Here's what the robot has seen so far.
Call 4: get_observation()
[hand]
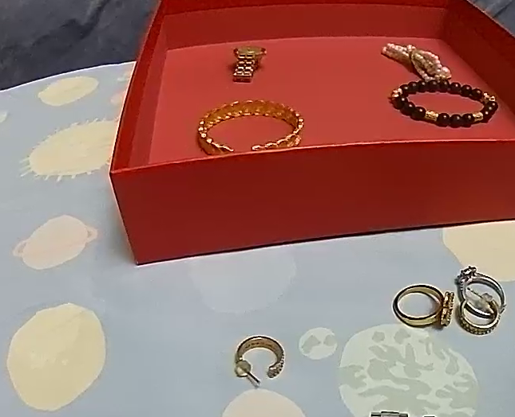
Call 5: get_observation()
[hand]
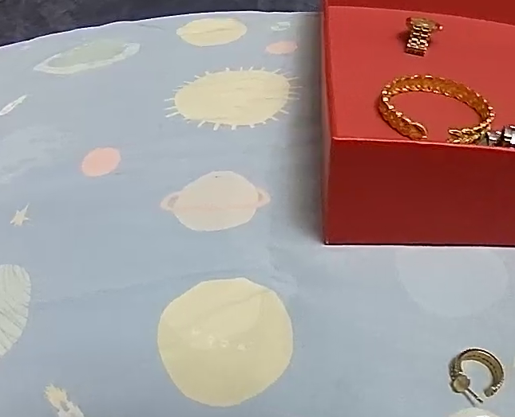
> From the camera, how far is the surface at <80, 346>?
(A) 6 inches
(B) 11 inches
A
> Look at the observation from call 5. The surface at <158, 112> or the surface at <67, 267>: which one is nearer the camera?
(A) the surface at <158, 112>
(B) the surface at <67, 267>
B
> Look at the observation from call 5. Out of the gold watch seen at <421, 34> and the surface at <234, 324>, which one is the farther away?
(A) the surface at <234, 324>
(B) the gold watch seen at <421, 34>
B
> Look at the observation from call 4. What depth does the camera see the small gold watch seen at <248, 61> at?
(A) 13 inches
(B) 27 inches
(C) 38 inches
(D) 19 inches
A
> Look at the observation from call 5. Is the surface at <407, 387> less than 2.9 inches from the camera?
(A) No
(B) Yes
A
